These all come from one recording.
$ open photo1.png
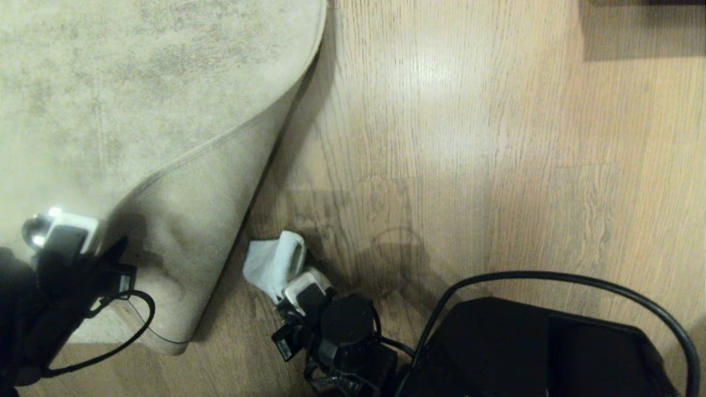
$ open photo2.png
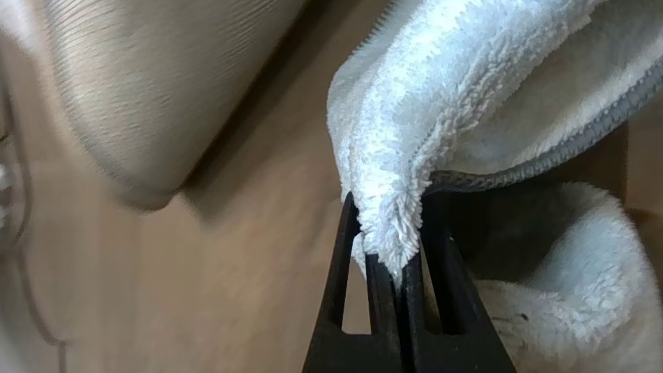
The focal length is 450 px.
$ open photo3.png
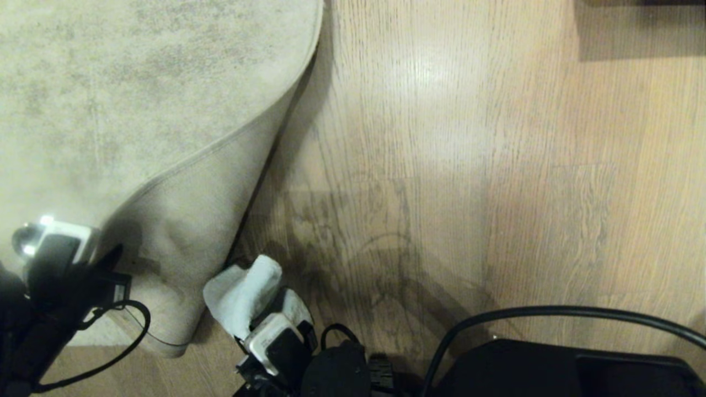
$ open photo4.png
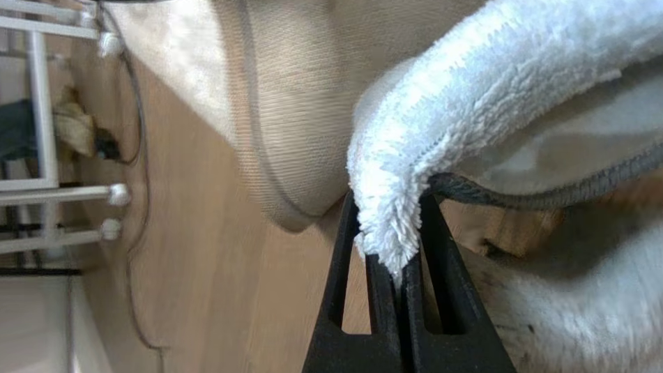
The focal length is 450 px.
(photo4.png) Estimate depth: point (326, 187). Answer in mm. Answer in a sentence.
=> Looking through the camera, point (326, 187) is about 389 mm away.
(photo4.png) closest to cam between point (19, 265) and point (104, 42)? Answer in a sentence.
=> Looking at point (19, 265) and point (104, 42), the camera sits closer to point (104, 42).
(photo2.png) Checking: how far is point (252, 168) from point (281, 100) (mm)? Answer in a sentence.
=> The segment joining point (252, 168) and point (281, 100) has a length of 67 mm.
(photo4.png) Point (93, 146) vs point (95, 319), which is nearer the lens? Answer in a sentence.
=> Between point (93, 146) and point (95, 319), the lens is nearest to point (93, 146).
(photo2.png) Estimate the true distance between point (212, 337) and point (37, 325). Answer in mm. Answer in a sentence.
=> The estimated distance from point (37, 325) to point (212, 337) is 812 mm.
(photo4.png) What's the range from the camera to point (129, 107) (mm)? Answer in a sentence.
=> Point (129, 107) has a depth from the camera of 1032 mm.
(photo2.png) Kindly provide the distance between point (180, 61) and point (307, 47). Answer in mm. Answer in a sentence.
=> The estimated distance from point (307, 47) to point (180, 61) is 80 mm.
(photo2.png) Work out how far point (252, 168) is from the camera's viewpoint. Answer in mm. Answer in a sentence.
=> Measured from the camera, point (252, 168) is 362 mm away.
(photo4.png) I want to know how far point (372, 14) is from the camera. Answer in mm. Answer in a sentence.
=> Point (372, 14) has a depth from the camera of 271 mm.
